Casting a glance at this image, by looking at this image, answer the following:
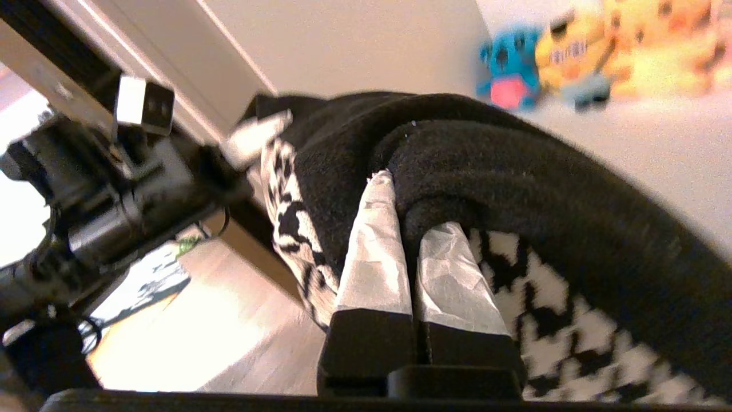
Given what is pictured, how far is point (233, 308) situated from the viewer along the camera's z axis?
76.66 inches

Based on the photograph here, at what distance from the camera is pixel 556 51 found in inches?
26.44

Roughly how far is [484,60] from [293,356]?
1260 millimetres

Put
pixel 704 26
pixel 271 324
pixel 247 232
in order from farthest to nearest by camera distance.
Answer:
pixel 271 324
pixel 247 232
pixel 704 26

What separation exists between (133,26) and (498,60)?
0.65m

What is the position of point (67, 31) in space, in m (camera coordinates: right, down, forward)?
(-0.462, -0.270, 0.559)

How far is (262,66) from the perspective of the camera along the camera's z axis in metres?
0.60

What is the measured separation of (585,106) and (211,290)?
215.6 cm

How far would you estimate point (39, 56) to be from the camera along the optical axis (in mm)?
543

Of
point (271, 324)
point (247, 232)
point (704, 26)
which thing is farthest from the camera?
point (271, 324)

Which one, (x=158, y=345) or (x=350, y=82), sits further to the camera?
(x=158, y=345)

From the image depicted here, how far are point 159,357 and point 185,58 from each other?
76.64 inches

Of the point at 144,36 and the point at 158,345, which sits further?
the point at 158,345

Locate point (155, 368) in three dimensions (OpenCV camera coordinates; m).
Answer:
(-1.116, 0.851, 1.912)

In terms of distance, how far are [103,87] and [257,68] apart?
0.831 ft

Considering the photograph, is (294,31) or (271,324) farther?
(271,324)

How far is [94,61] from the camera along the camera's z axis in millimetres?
575

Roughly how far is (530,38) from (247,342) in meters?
1.61

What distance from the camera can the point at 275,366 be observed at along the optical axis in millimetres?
1475

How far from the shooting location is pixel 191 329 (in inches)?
79.32

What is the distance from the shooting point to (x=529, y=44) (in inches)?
28.07

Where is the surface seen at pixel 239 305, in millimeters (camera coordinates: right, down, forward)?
(-678, 520, 1939)

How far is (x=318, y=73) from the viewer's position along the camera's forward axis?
0.63 meters
